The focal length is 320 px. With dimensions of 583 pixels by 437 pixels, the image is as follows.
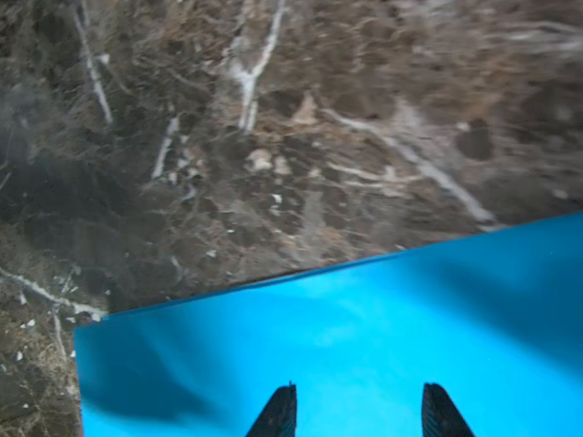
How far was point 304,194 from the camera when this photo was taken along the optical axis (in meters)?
0.170

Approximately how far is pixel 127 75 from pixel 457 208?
22.0 cm

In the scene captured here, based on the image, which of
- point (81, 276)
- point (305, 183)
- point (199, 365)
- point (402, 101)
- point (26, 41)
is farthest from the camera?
point (26, 41)

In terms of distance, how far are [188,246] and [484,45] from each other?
185mm

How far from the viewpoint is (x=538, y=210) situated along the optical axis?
4.57 inches

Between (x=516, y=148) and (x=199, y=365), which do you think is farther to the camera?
(x=199, y=365)

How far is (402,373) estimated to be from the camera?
0.476 feet

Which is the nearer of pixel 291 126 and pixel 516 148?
pixel 516 148

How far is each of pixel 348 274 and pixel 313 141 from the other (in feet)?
0.215

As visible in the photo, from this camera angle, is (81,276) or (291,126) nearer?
(291,126)

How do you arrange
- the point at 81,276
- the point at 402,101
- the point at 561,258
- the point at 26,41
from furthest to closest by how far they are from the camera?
the point at 26,41 → the point at 81,276 → the point at 402,101 → the point at 561,258

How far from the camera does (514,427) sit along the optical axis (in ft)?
0.398

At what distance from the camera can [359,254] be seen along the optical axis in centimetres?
15.6

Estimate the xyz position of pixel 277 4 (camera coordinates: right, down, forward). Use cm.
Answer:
(-0.6, -10.7, 17.8)

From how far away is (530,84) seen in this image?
0.384 feet

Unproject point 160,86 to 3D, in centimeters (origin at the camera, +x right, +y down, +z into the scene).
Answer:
(-7.9, -7.7, 22.1)

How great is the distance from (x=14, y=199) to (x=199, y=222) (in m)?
0.184

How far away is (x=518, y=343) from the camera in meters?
0.120

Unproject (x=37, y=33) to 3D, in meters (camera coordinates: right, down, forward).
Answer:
(-0.185, -0.130, 0.282)

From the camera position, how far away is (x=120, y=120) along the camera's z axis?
0.238 m

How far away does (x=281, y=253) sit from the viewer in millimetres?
178

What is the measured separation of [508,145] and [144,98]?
21.5 cm

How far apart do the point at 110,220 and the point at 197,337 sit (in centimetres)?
9.8
